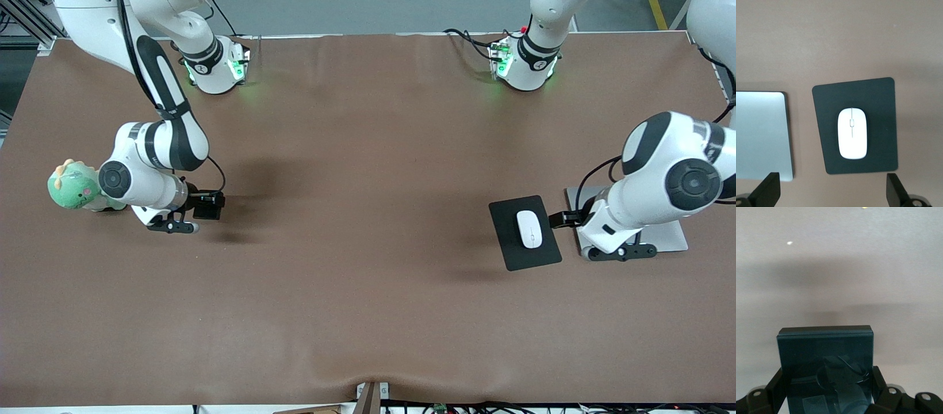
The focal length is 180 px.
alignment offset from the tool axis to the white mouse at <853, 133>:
3 cm to the right, 1 cm up
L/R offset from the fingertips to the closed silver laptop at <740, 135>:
22 cm to the left
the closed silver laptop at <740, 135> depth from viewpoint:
40 cm
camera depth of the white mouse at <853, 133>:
37 cm
